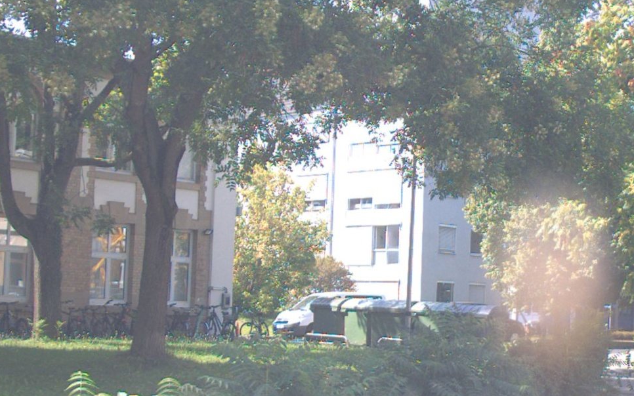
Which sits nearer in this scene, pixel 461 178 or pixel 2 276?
pixel 461 178

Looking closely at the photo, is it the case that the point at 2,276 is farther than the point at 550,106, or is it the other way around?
the point at 2,276

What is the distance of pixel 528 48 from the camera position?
16.4 meters

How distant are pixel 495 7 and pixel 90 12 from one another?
15.9ft

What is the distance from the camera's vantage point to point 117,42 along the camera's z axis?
9099mm

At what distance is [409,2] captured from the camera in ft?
38.0

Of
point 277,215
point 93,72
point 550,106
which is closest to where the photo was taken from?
point 93,72

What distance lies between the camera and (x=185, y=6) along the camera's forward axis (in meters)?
9.64

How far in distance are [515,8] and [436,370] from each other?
165 inches

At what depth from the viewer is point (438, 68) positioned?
456 inches

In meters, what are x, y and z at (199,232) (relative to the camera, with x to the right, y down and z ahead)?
(-3.55, 1.01, 32.89)

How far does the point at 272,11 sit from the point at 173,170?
8.51 m

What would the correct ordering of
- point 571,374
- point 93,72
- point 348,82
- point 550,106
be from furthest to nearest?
point 571,374, point 550,106, point 348,82, point 93,72

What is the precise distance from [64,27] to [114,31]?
397 mm

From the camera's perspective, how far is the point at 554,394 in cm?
1507

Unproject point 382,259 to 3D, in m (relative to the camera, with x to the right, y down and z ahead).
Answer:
(3.82, 3.42, 61.05)

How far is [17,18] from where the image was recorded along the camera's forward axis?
8.73 m

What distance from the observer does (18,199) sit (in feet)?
96.6

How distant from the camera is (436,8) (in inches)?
479

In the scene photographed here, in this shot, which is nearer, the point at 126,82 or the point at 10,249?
the point at 126,82

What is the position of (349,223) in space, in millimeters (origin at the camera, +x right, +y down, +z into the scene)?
(1918, 1453, 62916)

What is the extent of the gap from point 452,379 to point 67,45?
14.9 feet

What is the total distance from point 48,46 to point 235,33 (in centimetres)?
152
